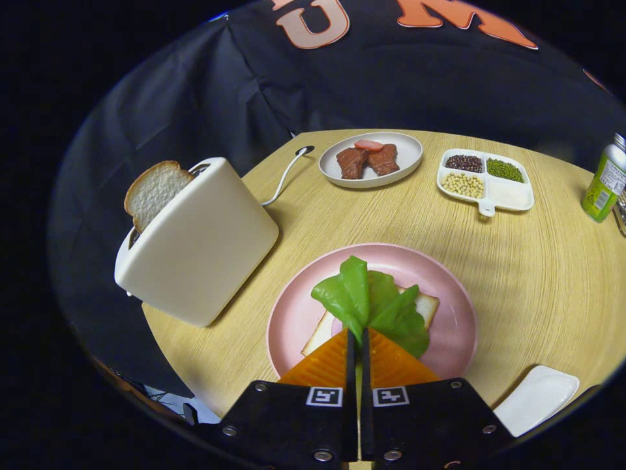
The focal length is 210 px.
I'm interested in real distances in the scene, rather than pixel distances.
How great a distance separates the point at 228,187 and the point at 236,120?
90.4 cm

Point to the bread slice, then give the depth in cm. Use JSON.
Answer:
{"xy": [426, 305], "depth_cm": 16.9}

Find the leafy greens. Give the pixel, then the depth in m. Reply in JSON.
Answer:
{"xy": [366, 301], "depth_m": 0.143}

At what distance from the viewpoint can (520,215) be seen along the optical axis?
0.20m

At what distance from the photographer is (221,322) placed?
28.9 centimetres

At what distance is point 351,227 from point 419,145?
9.59 inches

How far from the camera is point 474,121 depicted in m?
0.40

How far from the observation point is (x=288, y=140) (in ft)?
3.42

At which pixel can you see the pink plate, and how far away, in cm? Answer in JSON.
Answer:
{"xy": [451, 313], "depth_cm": 16.0}

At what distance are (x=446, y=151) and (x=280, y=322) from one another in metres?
0.43

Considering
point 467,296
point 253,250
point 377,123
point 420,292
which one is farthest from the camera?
point 377,123

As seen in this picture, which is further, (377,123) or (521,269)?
(377,123)

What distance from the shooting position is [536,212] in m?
0.18

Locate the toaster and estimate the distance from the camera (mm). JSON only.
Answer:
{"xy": [197, 245], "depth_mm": 230}

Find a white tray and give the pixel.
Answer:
(540, 397)

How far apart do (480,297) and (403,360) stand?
0.515ft

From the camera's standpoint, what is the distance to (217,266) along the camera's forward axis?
0.854 ft

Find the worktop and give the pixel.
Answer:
(555, 274)

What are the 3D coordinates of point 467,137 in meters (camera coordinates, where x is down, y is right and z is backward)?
(-0.293, 0.364, -0.380)

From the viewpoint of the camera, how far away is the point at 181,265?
220 millimetres

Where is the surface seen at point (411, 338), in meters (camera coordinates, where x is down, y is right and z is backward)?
(0.095, 0.074, -0.138)

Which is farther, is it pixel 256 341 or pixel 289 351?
pixel 256 341

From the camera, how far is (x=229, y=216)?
253 millimetres
